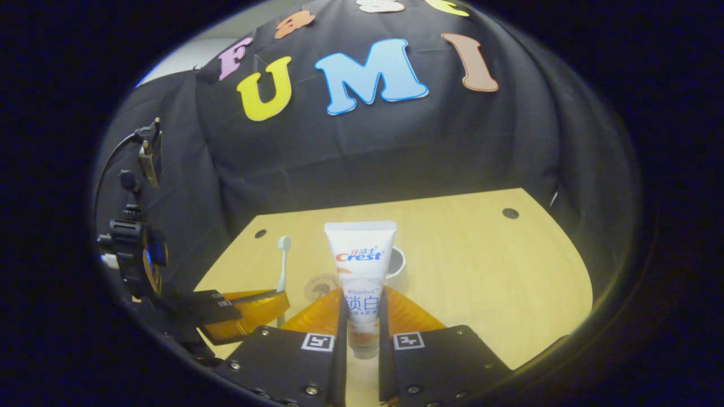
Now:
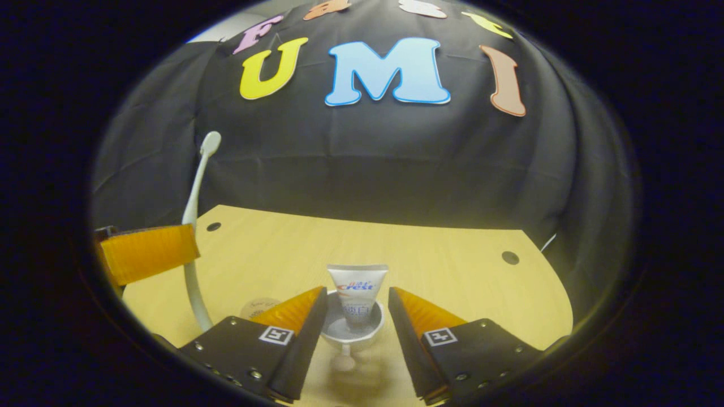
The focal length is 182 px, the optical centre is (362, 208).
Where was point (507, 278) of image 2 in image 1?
[509, 232]
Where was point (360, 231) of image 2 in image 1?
[383, 211]
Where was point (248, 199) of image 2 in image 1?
[281, 204]
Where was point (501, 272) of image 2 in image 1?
[503, 227]
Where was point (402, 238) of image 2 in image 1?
[417, 210]
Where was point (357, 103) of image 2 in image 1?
[355, 109]
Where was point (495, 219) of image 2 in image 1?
[495, 183]
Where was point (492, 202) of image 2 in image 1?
[488, 169]
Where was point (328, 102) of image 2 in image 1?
[330, 112]
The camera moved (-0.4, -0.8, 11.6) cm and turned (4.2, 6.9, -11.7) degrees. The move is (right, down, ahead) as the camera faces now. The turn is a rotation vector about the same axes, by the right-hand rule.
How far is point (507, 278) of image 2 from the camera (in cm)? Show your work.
In image 1: (509, 232)
Lens distortion: too large to triangulate
Depth by eye: about 26.6 cm
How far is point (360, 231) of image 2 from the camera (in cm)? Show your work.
In image 1: (383, 211)
Lens distortion: small
Corrected for the turn = (383, 211) rotated by (-4.2, -6.9, 11.7) degrees = (359, 226)
Shift in y = 226 - 231 = -5 px, too small to triangulate
Depth by eye: about 44.9 cm
